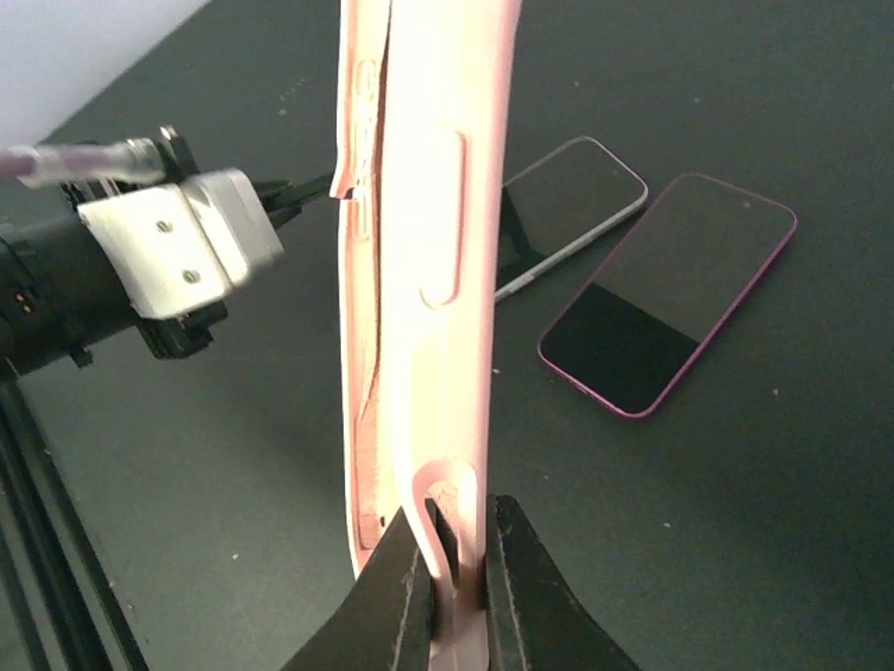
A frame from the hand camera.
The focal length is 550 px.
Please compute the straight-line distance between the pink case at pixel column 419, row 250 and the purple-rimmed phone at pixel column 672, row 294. 26.2 cm
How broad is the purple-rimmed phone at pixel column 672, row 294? 7.3 cm
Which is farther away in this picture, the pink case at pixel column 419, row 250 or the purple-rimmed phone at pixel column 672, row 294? The purple-rimmed phone
